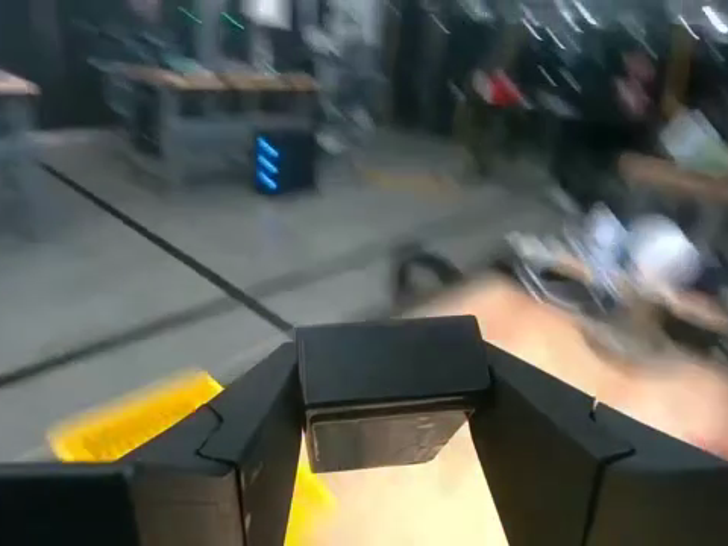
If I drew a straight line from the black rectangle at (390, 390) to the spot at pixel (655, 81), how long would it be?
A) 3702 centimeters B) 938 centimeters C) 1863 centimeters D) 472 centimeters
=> D
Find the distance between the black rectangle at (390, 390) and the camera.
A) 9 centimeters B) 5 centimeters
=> A
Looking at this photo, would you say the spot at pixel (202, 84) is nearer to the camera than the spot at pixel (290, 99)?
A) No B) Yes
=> B
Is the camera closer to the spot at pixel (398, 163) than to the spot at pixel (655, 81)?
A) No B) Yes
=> A
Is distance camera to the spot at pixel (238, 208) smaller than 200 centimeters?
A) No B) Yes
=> A
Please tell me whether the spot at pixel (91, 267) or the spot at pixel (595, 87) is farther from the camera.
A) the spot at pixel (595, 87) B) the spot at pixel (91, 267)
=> A
